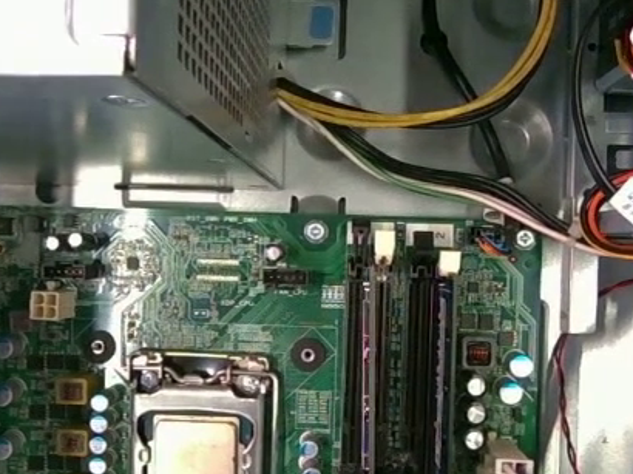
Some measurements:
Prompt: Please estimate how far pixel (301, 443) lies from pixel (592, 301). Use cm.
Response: Roughly 11.4 cm in a straight line.

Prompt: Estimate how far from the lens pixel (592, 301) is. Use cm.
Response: Somewhere near 21.4 cm.

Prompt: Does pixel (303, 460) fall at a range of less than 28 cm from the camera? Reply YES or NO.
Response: YES.

